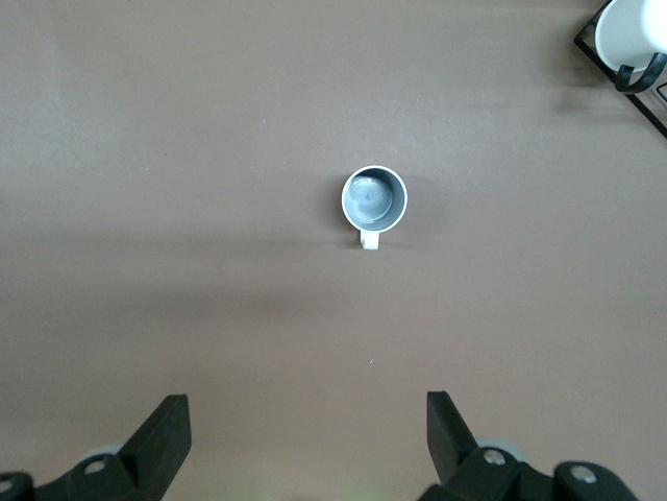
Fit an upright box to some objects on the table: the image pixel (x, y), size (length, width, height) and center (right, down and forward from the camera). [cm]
white mug: [374, 198]; [10.8, 8.8, 4.5]; [5.1, -6.5, 57.3] cm

